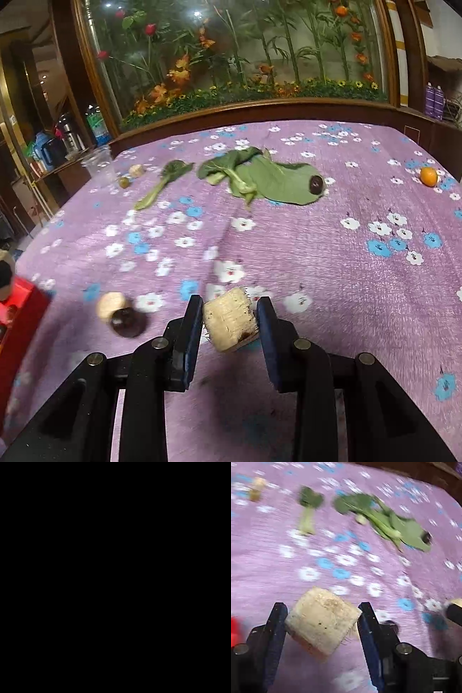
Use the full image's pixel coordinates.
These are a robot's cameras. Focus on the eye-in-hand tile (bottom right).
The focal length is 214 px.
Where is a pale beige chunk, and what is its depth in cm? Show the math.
Pixel: (322, 626)
Edges: (309, 646), (338, 596)
Size in the image = sqrt((338 - 309)^2 + (646 - 596)^2) = 58 px
Real size ≈ 2.9 cm
Distance from the camera = focal length * real size / size in the image = 214 * 2.9 / 58 = 10.7 cm
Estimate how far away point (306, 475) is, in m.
0.513
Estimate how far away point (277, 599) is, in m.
0.242
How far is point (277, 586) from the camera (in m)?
0.255
